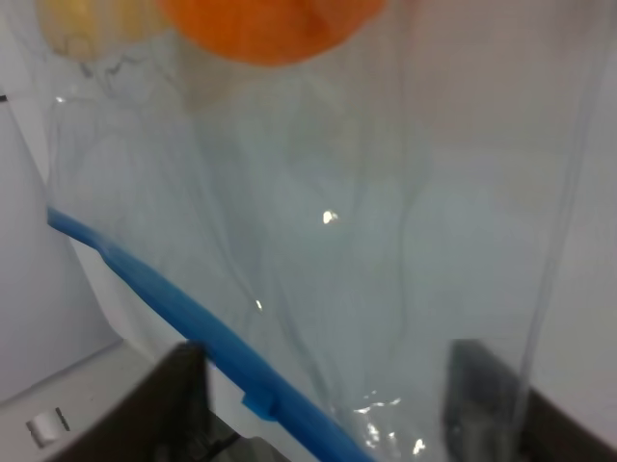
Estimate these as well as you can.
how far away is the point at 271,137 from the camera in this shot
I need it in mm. 265
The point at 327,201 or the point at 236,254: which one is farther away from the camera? point at 236,254
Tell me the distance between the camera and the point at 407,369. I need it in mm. 102
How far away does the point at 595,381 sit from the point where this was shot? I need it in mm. 191
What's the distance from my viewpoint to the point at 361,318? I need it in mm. 279
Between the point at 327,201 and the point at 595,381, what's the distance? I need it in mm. 123
